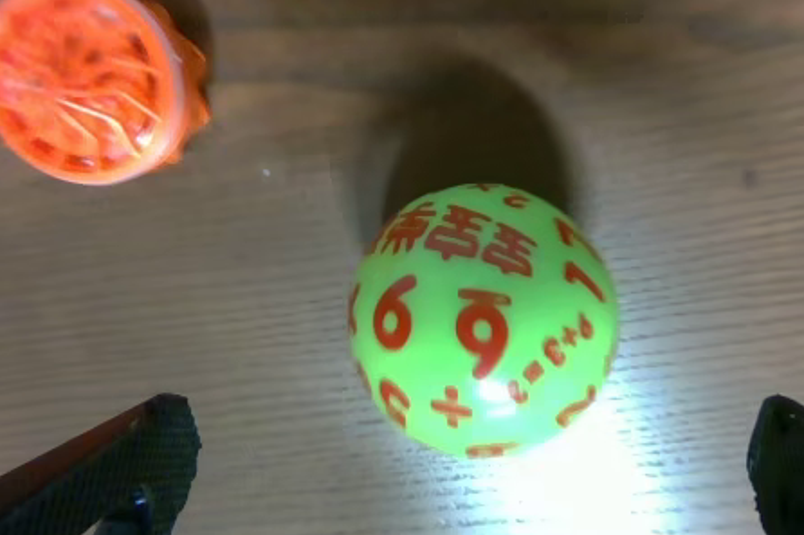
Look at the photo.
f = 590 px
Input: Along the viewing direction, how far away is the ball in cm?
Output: 11.6 centimetres
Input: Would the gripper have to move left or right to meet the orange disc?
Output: Left
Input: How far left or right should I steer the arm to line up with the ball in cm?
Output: Right 0.5 centimetres
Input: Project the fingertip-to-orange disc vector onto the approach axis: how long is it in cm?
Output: 7.6 centimetres
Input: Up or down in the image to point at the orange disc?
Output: Up
